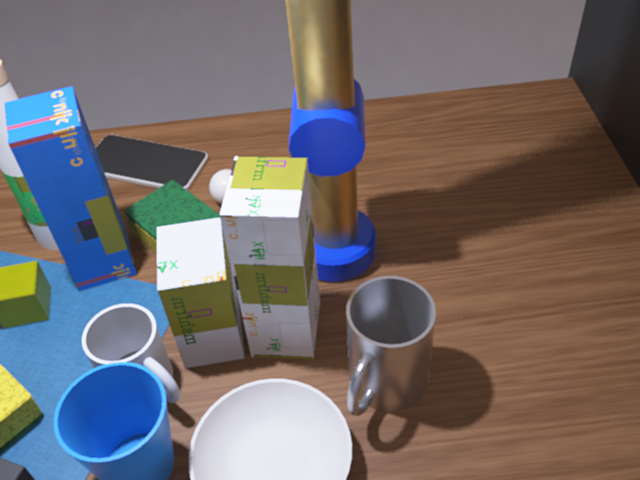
> How far is pixel column 368, row 305 located from the box @ column 69, row 186?
a: 30.7 centimetres
b: 18.1 centimetres
a
> Need depth of pixel column 188, row 286 from the camera.
a: 37.2 centimetres
b: 62.5 centimetres
b
> Which sits closer to the camera, the mug @ column 389, row 364 or pixel column 81, row 231, in this frame?
a: the mug @ column 389, row 364
b: pixel column 81, row 231
a
> What's nearer the camera in this picture, pixel column 350, row 83 or pixel column 29, row 52?
a: pixel column 29, row 52
b: pixel column 350, row 83
b
> What is the distance between the camera and the cup @ column 117, row 423?
a: 43.6 centimetres
b: 140.8 centimetres
c: 64.5 centimetres
d: 95.3 centimetres
c
> Which sits in front relative to the camera, pixel column 586, row 255 or pixel column 231, row 291?
a: pixel column 586, row 255
b: pixel column 231, row 291
b
> What's the z-distance of the box @ column 69, row 186 from the camera?
a: 32.4 centimetres
b: 68.7 centimetres
b
> Tell me the distance from the camera to pixel column 368, row 305.
a: 66.2 centimetres
b: 108.9 centimetres
a
